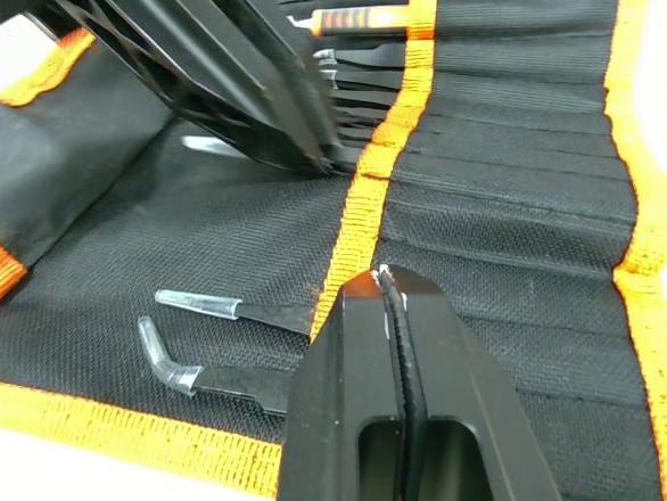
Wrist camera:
Let me know the depth of the surface at x=332, y=114. Report lengths in meters. -> 0.120m
Let me know whether the surface at x=2, y=389 is farther from the camera than 0.2m. Reply YES or NO. -> NO
is the surface at x=516, y=71 further away than 0.069m from cam
Reply YES or NO. -> YES
What margin of depth does the surface at x=132, y=251 have over the surface at x=331, y=245, in meters? -> 0.024m
